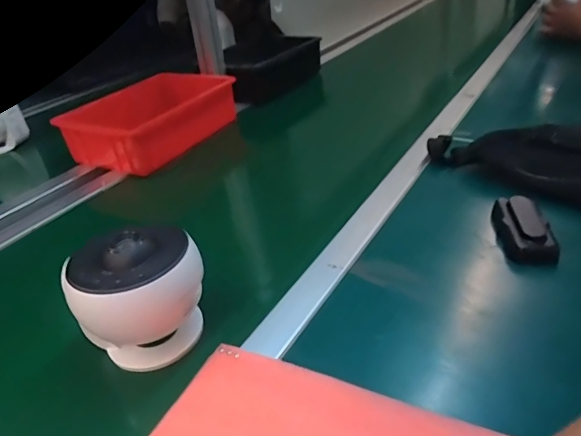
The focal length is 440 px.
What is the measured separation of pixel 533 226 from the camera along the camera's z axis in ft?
1.597

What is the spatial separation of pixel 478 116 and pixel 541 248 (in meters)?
0.694

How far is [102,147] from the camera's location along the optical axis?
76.0 centimetres

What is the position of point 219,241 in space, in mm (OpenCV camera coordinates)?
(-178, 59, 1113)

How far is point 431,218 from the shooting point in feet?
1.922

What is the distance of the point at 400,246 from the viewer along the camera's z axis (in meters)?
0.521

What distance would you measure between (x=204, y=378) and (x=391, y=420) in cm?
15.6

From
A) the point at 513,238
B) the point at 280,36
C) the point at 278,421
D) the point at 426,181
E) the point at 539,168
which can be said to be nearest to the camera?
the point at 278,421

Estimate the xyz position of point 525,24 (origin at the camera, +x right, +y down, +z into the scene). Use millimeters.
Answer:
(861, -710, 1631)

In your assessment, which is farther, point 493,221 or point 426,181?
point 426,181

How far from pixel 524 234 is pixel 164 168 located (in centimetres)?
60.4

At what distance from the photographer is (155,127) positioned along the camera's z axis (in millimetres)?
751

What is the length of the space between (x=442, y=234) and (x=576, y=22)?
1100mm

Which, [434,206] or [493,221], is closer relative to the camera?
[493,221]

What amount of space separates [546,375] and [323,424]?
0.181 metres

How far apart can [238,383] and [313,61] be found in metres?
1.007

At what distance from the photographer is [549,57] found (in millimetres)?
1205

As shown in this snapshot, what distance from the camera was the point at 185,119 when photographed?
0.816 m

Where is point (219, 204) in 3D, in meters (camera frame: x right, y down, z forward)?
(-0.175, -0.034, 1.089)

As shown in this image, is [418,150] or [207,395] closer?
[207,395]

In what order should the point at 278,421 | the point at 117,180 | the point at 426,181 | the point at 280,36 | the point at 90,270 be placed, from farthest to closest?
the point at 280,36, the point at 117,180, the point at 426,181, the point at 90,270, the point at 278,421

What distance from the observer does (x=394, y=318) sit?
0.438m

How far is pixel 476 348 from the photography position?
396 mm
